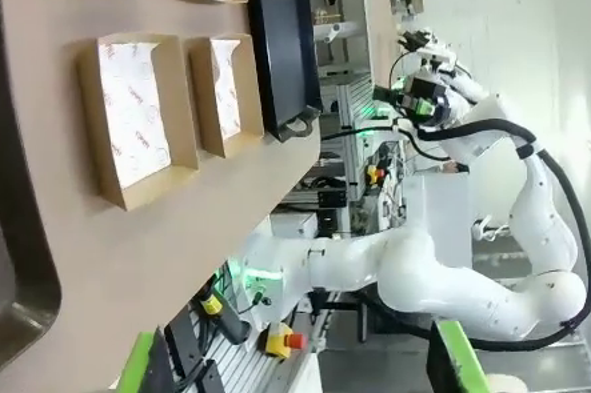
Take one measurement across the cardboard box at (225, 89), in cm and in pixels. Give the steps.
Actual span ≈ 14.9 cm
Opposite edges: (219, 37), (234, 154)
Span in pixels = √((234 - 219)² + (154 - 37)²) = 118 px
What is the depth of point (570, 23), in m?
3.83
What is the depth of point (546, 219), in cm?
75.6
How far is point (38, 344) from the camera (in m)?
0.30
